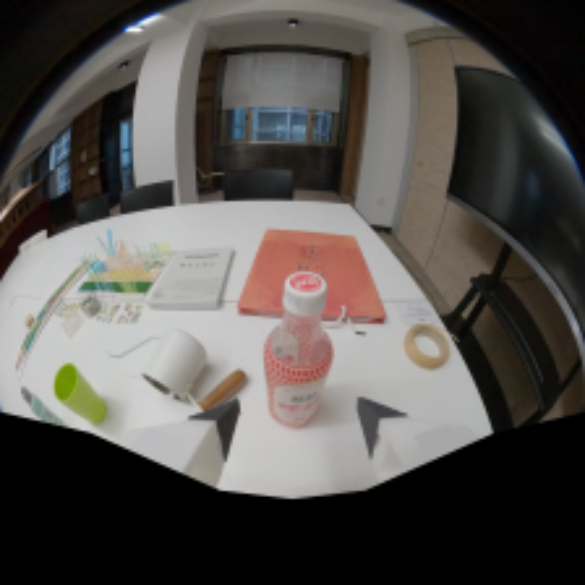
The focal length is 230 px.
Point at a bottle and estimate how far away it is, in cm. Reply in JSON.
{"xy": [296, 356], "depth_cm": 17.5}
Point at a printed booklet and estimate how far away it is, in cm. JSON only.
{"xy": [191, 278], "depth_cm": 49.9}
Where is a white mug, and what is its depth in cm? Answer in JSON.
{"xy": [176, 359], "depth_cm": 26.8}
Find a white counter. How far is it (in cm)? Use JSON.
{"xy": [393, 353], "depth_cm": 38.2}
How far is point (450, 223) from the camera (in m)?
1.576
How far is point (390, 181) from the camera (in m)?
2.294
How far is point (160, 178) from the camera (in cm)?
205.7
